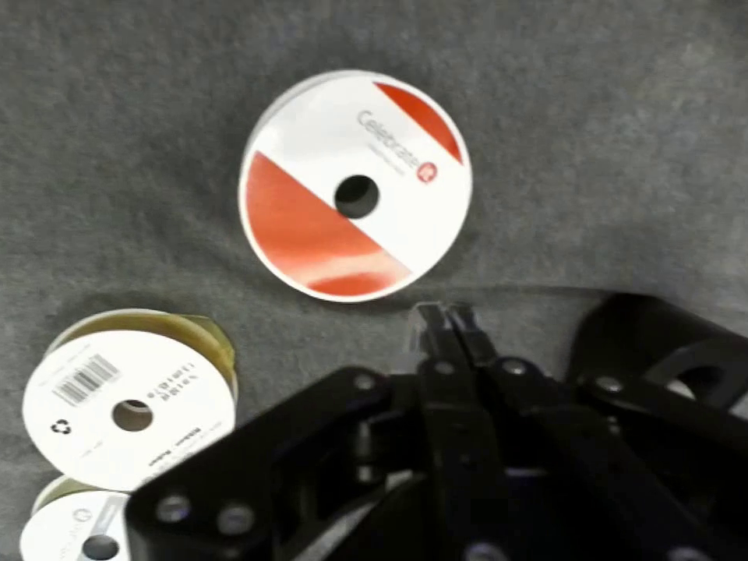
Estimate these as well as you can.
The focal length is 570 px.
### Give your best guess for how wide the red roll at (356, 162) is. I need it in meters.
Roughly 0.100 meters.

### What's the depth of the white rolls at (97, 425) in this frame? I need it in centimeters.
Roughly 28.3 centimeters.

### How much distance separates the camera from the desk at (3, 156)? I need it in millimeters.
Roughly 244 millimeters.

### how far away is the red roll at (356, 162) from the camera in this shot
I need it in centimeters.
Roughly 23.7 centimeters.

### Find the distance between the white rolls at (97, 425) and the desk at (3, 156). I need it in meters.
Roughly 0.132 meters.

